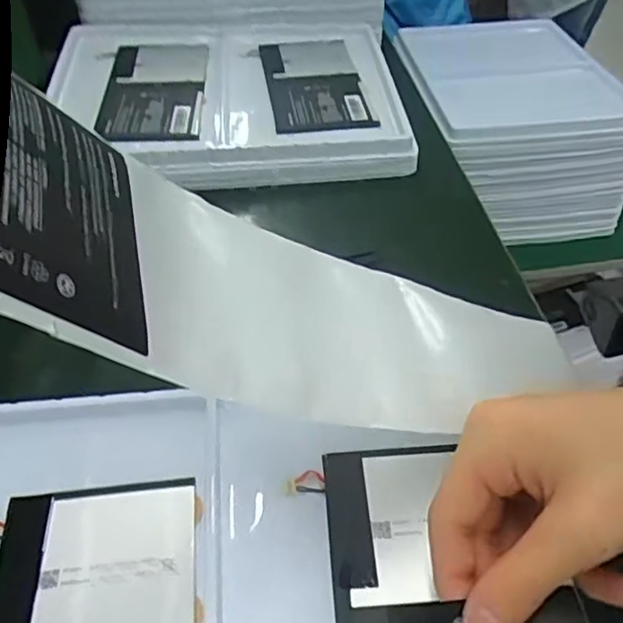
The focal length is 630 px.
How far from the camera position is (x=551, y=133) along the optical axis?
2.303ft

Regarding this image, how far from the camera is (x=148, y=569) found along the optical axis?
0.954ft

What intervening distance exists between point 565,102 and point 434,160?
1.482 ft

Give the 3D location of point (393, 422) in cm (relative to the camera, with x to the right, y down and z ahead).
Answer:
(3.5, 4.7, 26.6)

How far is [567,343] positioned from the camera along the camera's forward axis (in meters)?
0.975

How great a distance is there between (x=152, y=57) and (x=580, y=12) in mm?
1127

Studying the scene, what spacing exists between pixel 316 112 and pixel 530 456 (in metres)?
0.404

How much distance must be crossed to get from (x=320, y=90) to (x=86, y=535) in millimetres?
438

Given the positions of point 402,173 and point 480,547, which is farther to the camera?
point 402,173

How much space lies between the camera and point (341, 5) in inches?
26.78

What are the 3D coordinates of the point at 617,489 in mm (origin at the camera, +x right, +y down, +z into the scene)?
(110, 64, 226)

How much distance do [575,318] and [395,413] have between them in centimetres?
80.6

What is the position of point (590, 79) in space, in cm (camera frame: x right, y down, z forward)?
(38.3, -31.9, 86.1)

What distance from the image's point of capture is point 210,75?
23.71 inches

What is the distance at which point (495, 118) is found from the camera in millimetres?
884

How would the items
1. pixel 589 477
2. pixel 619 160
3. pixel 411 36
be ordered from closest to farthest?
pixel 589 477
pixel 619 160
pixel 411 36

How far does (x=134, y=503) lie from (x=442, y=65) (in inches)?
34.77

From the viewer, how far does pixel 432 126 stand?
0.577 metres

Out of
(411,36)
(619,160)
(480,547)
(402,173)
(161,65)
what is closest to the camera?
(480,547)

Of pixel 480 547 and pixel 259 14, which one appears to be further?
pixel 259 14

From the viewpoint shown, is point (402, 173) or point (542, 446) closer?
point (542, 446)

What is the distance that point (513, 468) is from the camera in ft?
0.788

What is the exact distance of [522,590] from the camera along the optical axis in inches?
9.14
